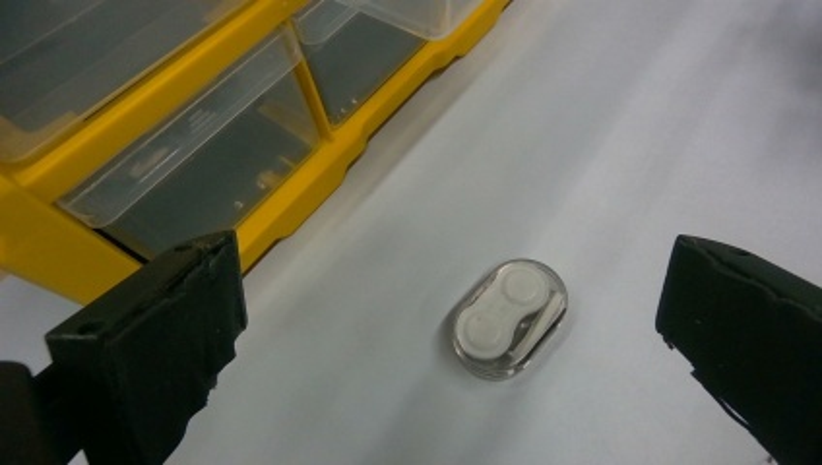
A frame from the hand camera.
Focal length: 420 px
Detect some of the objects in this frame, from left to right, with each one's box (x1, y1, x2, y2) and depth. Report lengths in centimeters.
1. yellow storage organizer: [0, 0, 508, 304], 14.8 cm
2. clear plastic drawer: [58, 29, 318, 258], 20.3 cm
3. clear plastic drawer: [293, 0, 425, 126], 24.1 cm

